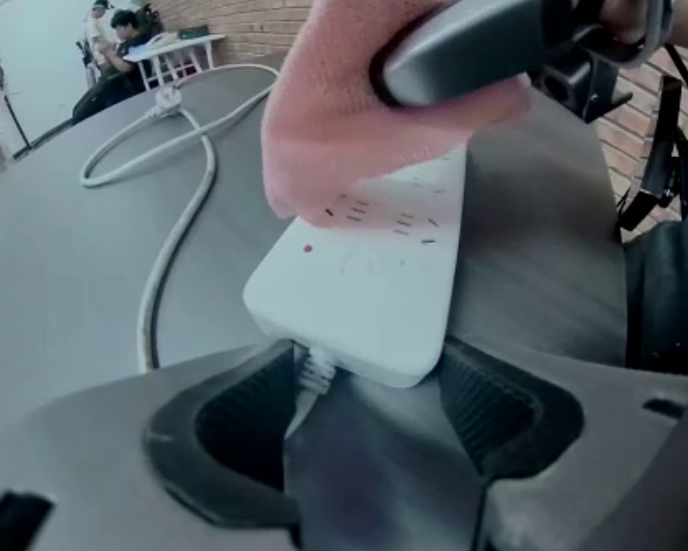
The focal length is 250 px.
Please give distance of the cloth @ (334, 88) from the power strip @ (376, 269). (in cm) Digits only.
7.9
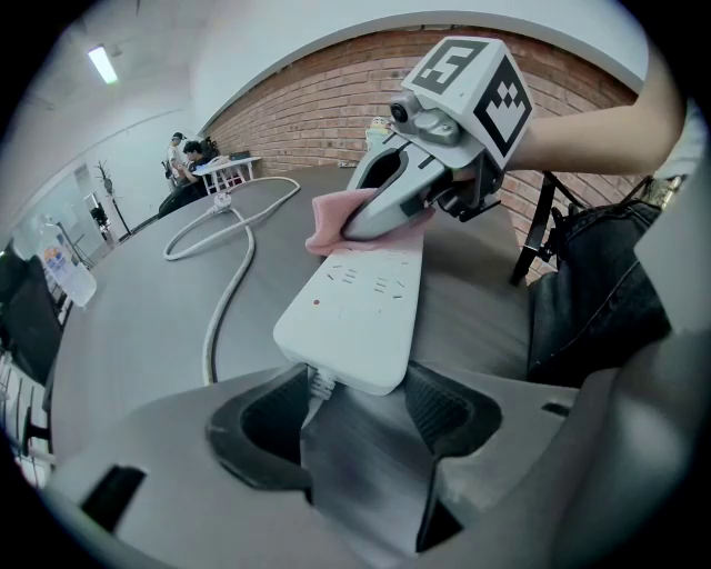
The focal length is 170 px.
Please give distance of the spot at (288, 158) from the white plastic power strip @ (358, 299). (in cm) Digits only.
154.4
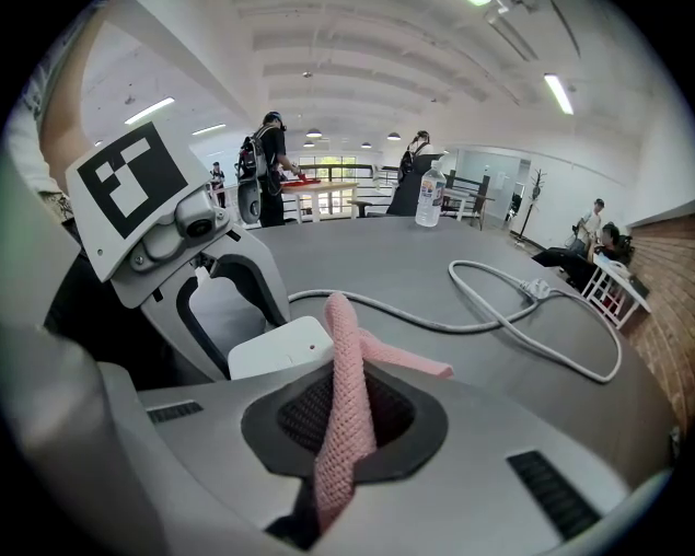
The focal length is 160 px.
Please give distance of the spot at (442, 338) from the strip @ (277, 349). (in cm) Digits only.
16.6
